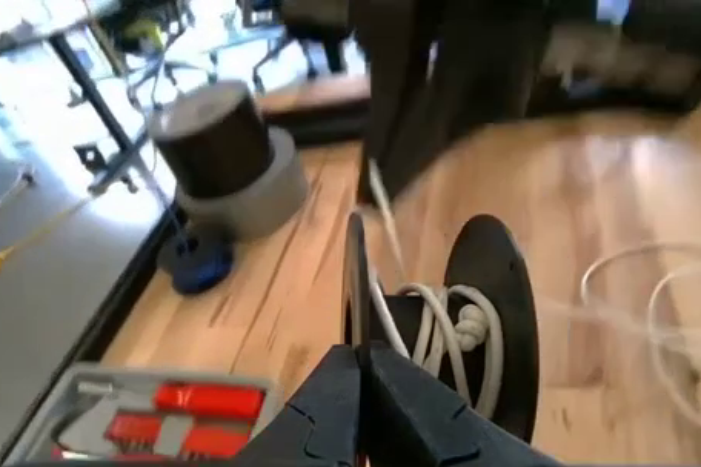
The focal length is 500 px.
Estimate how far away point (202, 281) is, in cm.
46.6
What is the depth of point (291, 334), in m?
0.401
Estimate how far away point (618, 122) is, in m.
0.450
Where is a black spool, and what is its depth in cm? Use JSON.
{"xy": [209, 132], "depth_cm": 43.9}
